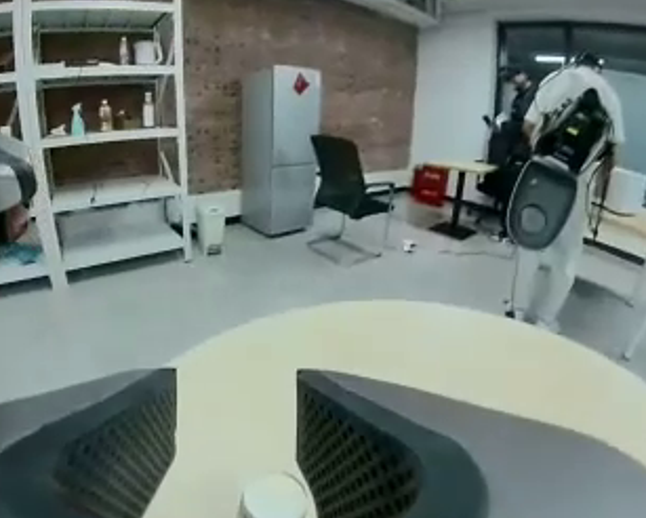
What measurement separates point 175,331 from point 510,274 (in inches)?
109.90

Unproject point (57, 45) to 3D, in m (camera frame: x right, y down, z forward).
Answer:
(-1.930, -1.629, 1.533)

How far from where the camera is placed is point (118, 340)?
5.061ft

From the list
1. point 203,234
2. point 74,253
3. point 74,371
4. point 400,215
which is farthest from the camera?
point 400,215

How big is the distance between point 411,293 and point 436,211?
7.468ft

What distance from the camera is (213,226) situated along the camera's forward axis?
2502 millimetres

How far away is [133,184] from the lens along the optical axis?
6.992 ft

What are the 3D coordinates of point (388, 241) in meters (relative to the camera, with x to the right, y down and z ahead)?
(0.656, -0.171, 3.309)

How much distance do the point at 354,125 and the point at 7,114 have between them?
12.679 ft

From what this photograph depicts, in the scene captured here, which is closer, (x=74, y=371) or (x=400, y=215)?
(x=74, y=371)

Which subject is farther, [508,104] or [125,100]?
[508,104]

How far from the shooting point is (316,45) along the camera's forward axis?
3.25 m

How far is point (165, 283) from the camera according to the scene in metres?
2.12

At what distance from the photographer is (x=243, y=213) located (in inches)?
128.07

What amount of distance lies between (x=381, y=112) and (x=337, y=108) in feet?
3.02

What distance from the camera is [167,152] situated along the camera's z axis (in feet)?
8.20

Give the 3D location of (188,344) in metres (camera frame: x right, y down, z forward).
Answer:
(-0.719, 0.490, 1.650)

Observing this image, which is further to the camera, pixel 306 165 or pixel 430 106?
pixel 430 106

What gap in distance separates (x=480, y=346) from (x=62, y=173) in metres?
2.84

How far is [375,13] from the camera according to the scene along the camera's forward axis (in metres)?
3.70

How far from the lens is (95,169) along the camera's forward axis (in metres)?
2.13

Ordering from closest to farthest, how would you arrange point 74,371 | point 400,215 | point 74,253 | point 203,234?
point 74,371 → point 74,253 → point 203,234 → point 400,215

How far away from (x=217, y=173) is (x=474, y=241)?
2827 millimetres
